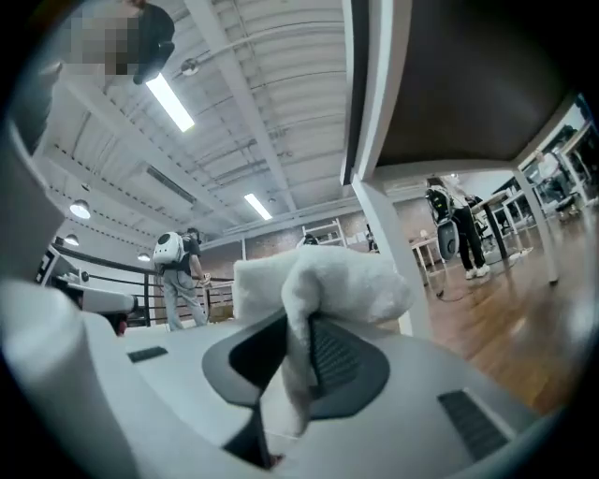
the spot at pixel 364,224 range from camera - 4.4 m
the spot at pixel 279,108 ↔ the spot at pixel 265,210 distance - 2.3 m
dist the spot at pixel 255,143 to the spot at pixel 296,311 - 3.1 m
distance from camera to the spot at pixel 296,311 - 0.1 m
